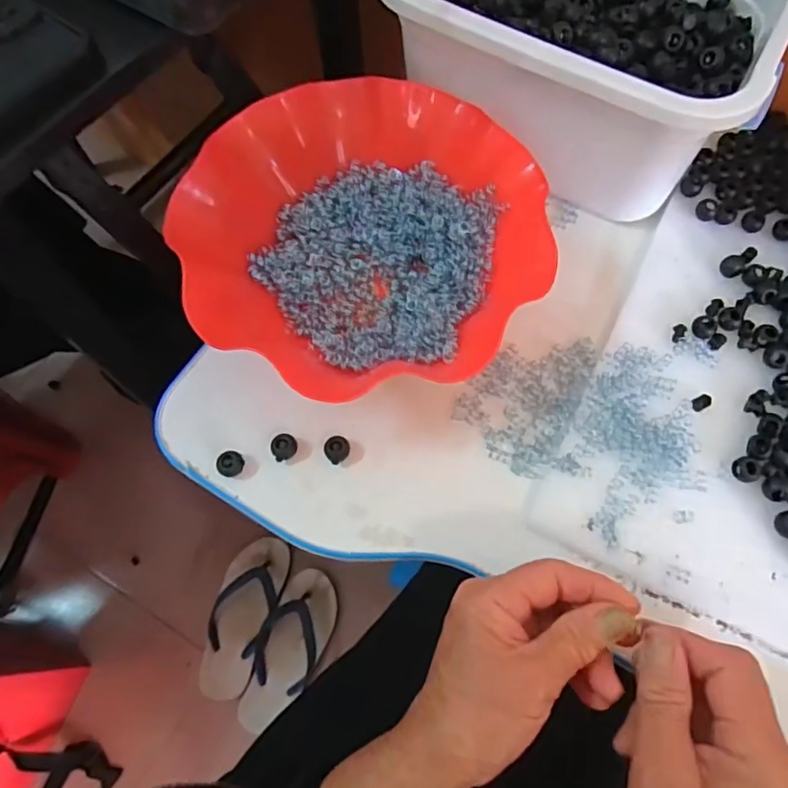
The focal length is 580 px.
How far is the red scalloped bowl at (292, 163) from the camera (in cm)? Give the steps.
Opposite edges: (164, 239), (554, 239)
Physical span ≈ 24.8 cm
Span in the image = 554 - 164 = 390 px
Depth = focal length × physical span / span in the image = 580 × 24.8 / 390 = 36.9 cm
